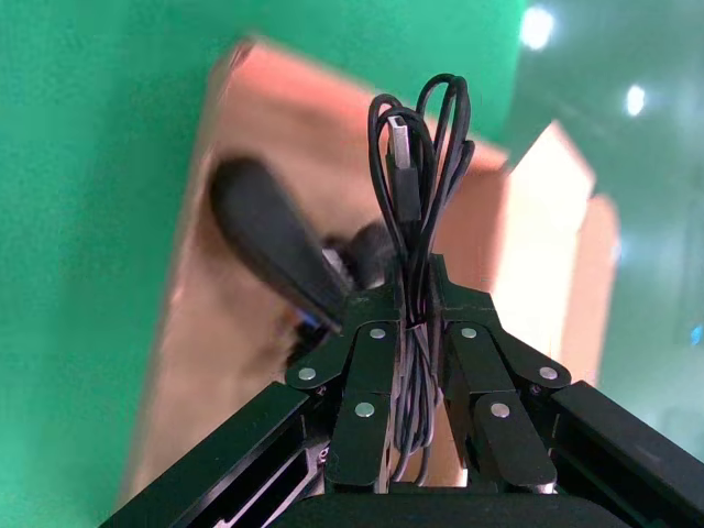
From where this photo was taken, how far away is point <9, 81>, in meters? 0.215 meters
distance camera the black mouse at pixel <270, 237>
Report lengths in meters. 0.238 meters
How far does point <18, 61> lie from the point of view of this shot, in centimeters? 21.7 centimeters
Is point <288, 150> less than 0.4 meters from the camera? yes
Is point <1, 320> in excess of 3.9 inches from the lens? yes
